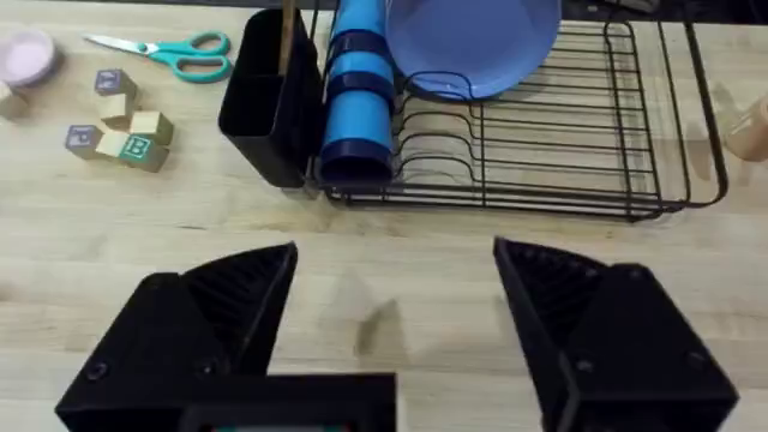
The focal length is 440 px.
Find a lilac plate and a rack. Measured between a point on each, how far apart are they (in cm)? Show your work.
Lilac plate: pixel (481, 43), depth ≈ 48.5 cm
Rack: pixel (541, 143), depth ≈ 52.1 cm
Gap across the image ≈ 13.1 cm
Depth gap = 52.1 - 48.5 = 3.6 cm
Total distance = √(gap across the image² + depth gap²) = √(13.1² + 3.6²) = 13.6 cm
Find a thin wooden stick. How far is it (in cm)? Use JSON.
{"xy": [288, 35], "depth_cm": 40.8}
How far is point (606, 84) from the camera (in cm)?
55.1
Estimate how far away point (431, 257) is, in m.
0.473
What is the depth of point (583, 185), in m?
0.502
